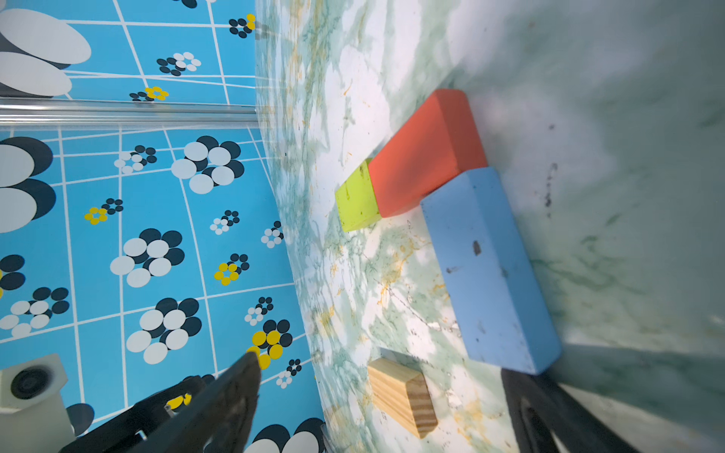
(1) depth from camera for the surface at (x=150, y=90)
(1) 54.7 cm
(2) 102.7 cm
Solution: (1) 54.7 cm
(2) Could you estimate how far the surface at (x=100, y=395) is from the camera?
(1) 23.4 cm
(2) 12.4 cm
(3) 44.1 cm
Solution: (3) 44.1 cm
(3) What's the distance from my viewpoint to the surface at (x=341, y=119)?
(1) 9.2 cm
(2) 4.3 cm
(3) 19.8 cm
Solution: (3) 19.8 cm
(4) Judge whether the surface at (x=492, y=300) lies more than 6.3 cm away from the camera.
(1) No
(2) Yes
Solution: (2) Yes
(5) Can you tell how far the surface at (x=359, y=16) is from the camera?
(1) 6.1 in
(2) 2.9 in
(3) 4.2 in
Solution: (1) 6.1 in
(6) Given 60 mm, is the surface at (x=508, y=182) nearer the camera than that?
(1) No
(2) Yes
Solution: (1) No
